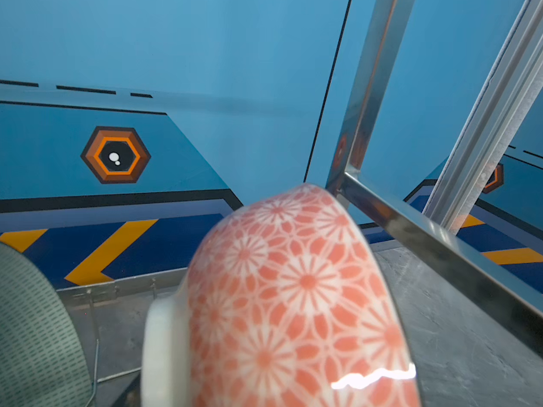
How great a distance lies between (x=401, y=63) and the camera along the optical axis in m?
0.32

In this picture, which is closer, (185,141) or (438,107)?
(185,141)

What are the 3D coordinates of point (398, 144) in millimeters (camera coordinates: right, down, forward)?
(162, -70, 379)

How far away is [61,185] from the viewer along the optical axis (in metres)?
0.21

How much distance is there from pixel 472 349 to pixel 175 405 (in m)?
0.32

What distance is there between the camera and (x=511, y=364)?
27.5 cm

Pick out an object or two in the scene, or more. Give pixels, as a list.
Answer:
- reddish-outside bowl (298, 330)

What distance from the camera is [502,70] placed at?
15.01 inches

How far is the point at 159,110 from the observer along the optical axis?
0.23 meters

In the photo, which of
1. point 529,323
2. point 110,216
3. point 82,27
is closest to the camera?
point 529,323

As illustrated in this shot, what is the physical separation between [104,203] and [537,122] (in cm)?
50.8

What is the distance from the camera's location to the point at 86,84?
0.642 feet

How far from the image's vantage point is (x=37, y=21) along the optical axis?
17.1 cm

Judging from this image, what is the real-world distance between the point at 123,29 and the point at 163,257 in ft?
0.60

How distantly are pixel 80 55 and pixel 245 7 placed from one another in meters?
0.12

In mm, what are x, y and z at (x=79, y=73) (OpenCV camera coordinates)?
(-128, -81, 191)

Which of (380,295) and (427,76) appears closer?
(380,295)

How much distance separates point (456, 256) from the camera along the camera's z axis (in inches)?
4.42
